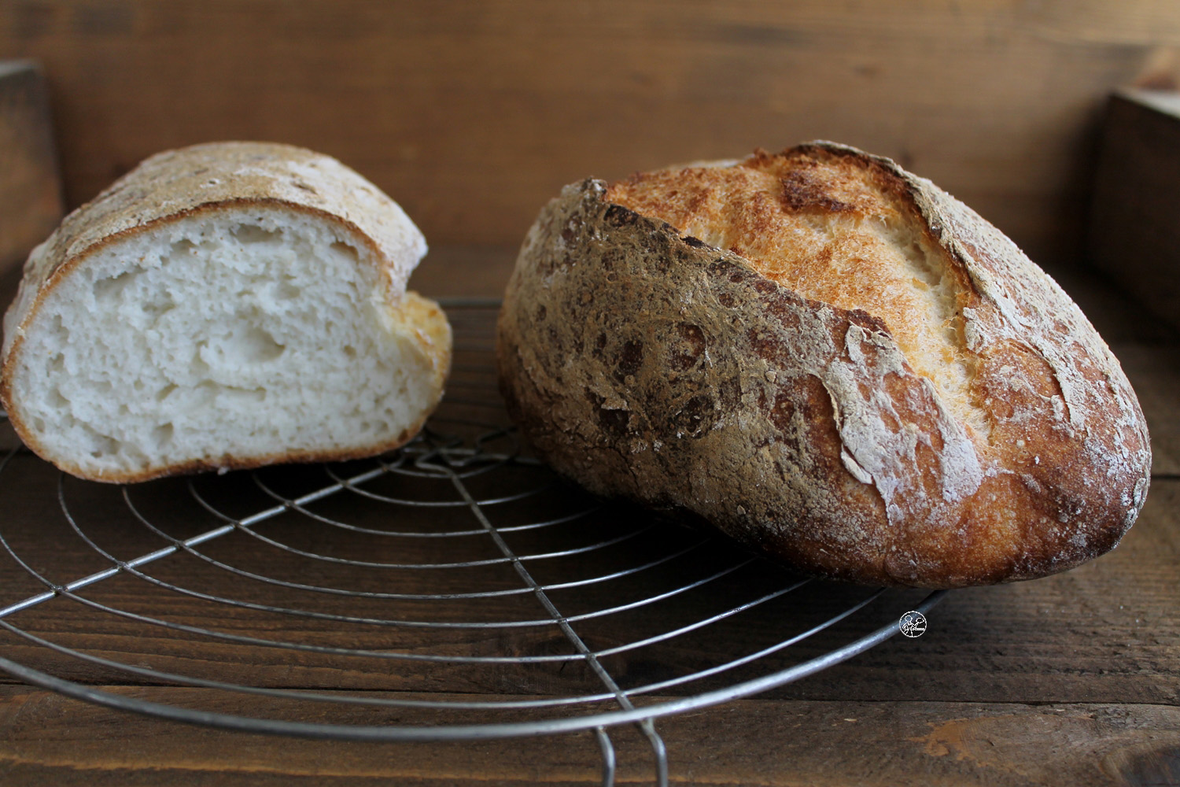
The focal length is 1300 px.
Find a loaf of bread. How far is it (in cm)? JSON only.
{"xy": [824, 370], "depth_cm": 33.0}
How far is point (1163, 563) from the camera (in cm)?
39.0
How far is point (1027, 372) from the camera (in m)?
0.34
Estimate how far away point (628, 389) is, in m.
0.36
